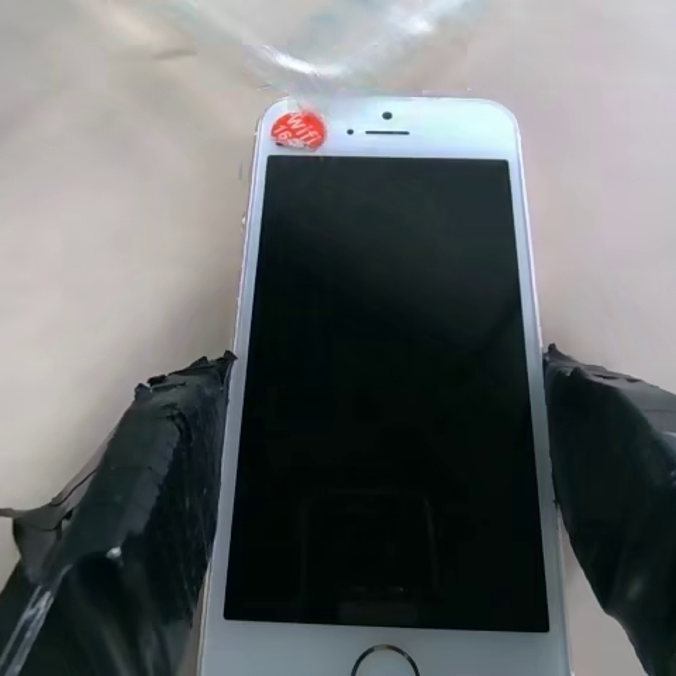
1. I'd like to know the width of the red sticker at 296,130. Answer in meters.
0.011 meters
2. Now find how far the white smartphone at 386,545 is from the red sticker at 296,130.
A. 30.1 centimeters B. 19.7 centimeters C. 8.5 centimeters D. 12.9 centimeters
C.
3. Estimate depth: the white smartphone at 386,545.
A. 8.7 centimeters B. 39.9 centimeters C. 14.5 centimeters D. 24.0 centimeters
A.
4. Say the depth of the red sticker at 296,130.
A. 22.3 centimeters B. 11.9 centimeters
B.
